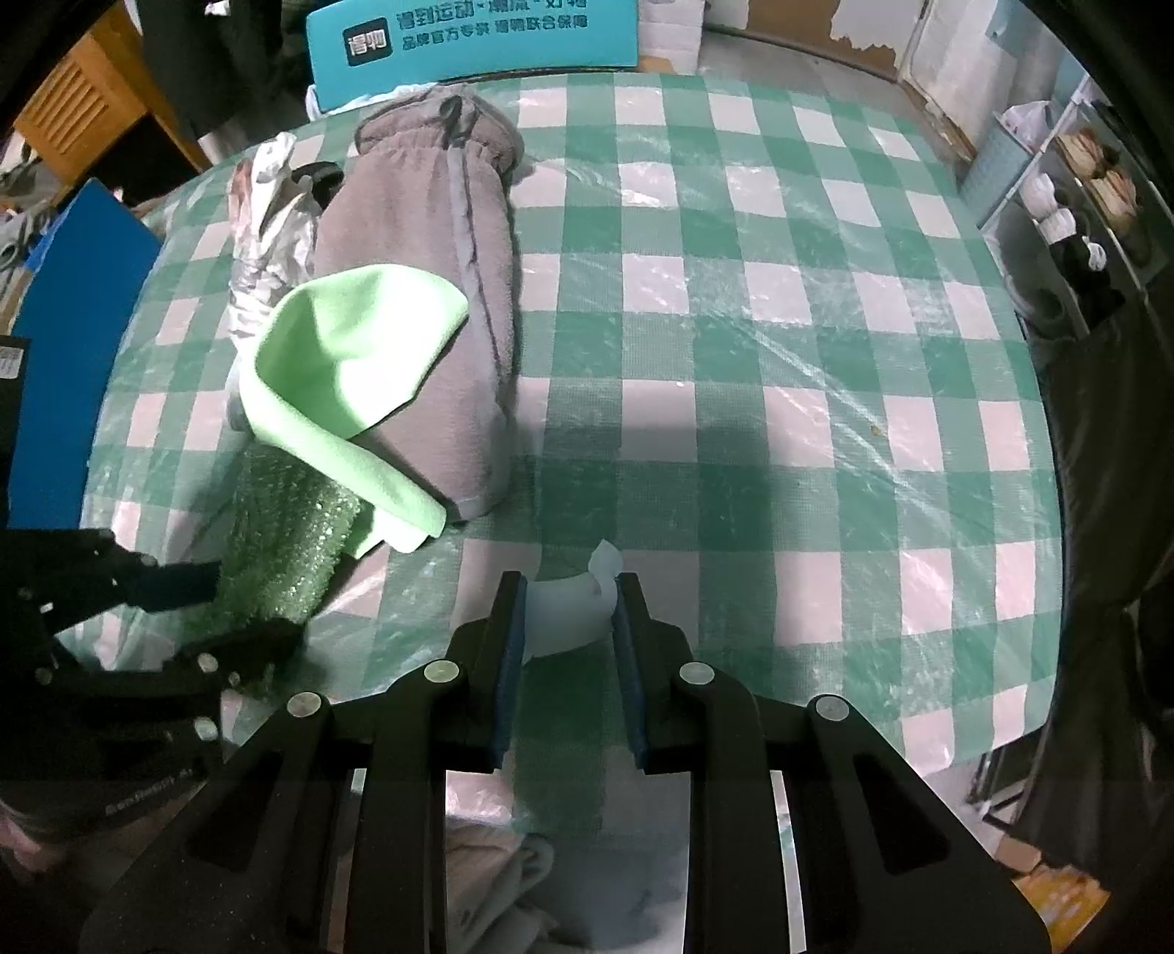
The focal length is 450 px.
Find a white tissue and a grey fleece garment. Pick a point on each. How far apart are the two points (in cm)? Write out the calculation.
White tissue: pixel (569, 614), depth ≈ 12.0 cm
Grey fleece garment: pixel (422, 200), depth ≈ 16.5 cm
Difference in the image plane ≈ 17.1 cm
Depth difference = 16.5 - 12.0 = 4.5 cm
Straight-line distance = √(difference in the image plane² + depth difference²) = √(17.1² + 4.5²) = 17.7 cm
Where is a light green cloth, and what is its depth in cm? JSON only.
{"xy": [348, 349], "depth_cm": 15.2}
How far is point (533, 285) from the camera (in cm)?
19.9
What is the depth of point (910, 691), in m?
0.13
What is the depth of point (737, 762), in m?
0.05
